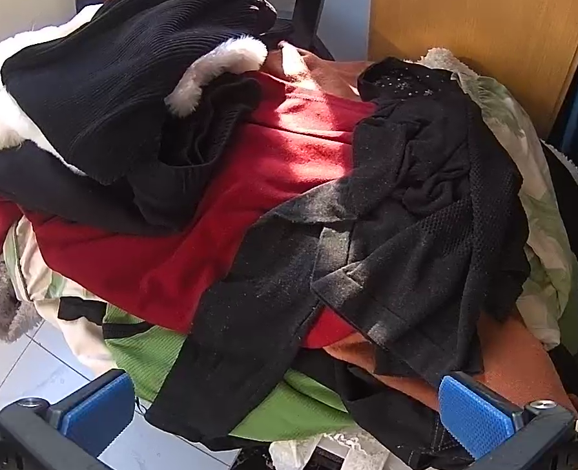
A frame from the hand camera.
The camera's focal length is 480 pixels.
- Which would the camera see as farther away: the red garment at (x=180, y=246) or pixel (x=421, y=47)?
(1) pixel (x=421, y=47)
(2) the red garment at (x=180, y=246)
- 1
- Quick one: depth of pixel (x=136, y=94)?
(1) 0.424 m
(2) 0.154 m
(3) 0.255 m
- 1
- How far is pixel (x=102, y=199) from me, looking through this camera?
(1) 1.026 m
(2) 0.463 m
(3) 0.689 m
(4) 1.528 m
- 2
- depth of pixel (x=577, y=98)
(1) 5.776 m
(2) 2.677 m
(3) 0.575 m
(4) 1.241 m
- 3
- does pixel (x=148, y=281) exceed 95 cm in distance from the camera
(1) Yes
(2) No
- 2
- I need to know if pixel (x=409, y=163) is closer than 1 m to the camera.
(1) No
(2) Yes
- 2
